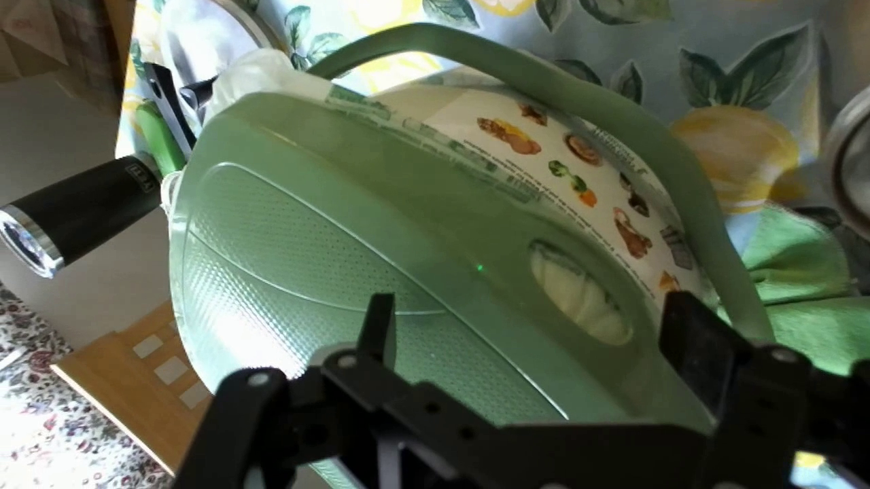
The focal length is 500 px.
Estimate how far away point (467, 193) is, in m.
0.163
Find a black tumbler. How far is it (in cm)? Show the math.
Pixel: (89, 210)
Edges: (66, 178), (96, 247)
Size in the image = √((96 - 66)² + (247 - 178)²) = 75 px
True size ≈ 8.7 cm
Depth = focal length · true size / size in the image = 500 · 8.7 / 75 = 58.0 cm
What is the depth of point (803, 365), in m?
0.112
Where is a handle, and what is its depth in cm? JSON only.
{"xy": [591, 102], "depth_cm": 22.9}
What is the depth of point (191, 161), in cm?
19.8
